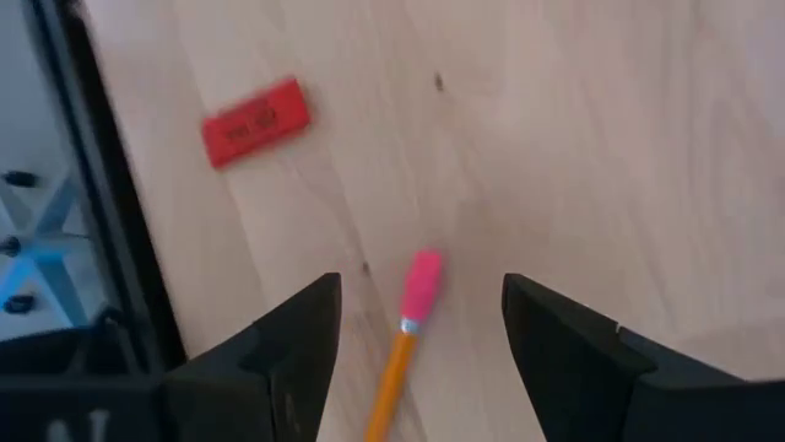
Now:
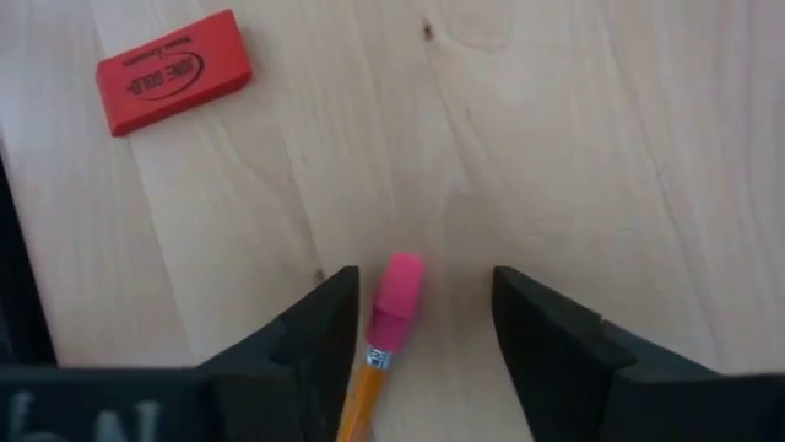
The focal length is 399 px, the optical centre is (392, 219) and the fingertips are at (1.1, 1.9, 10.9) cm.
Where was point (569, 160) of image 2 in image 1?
[546, 178]
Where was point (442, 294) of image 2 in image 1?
[457, 279]
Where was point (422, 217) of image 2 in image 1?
[440, 222]
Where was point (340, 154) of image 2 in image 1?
[377, 177]
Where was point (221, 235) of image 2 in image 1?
[293, 238]
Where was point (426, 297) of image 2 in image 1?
[445, 281]
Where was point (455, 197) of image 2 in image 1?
[464, 205]
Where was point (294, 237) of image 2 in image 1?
[346, 239]
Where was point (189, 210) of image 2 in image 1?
[270, 220]
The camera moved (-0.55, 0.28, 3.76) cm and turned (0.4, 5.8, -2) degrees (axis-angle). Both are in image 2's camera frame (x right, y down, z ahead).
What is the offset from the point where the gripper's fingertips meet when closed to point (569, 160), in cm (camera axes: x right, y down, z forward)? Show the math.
Same point in image 1: (546, 178)
Lens distortion: small
Corrected for the turn = (546, 178) rotated by (-0.4, -5.8, 2) degrees = (502, 187)
Parallax in x = 502 - 569 = -67 px
Pixels from centre = 502 - 392 = 110 px
Depth = (focal length × move right - pixels from centre × move ahead) / parallax = (399 × (-0.55) - 110 × 3.76) / (-67) = (-219.45 - 413.6) / (-67) = -633.05 / (-67) = 9.4 cm
Right of the camera = (x - centre x) × depth / focal length = (569 - 392) × 9.4 / 399 = 4.2 cm
Down from the camera = (y - centre y) × depth / focal length = (160 - 219) × 9.4 / 399 = -1.4 cm
From the fingertips = (right, down, depth) - fingertips = (4.2, -1.4, 9.4) - (1.1, 1.9, 10.9) = (3.1, -3.3, -1.5) cm
Is that point where the fingertips would close? no
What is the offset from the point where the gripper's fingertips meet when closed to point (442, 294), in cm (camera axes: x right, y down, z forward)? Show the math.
Same point in image 1: (457, 279)
Lens distortion: small
Corrected for the turn = (457, 279) rotated by (-0.4, -5.8, 2) degrees = (414, 283)
Parallax in x = 414 - 442 = -28 px
Pixels from centre = 414 - 392 = 22 px
Depth = (focal length × move right - pixels from centre × move ahead) / parallax = (399 × (-0.55) - 22 × 3.76) / (-28) = (-219.45 - 82.72) / (-28) = -302.17 / (-28) = 10.8 cm
Right of the camera = (x - centre x) × depth / focal length = (442 - 392) × 10.8 / 399 = 1.4 cm
Down from the camera = (y - centre y) × depth / focal length = (294 - 219) × 10.8 / 399 = 2.0 cm
From the fingertips = (right, down, depth) - fingertips = (1.4, 2.0, 10.8) - (1.1, 1.9, 10.9) = (0.3, 0.1, -0.1) cm
Is that point where the fingertips would close? yes
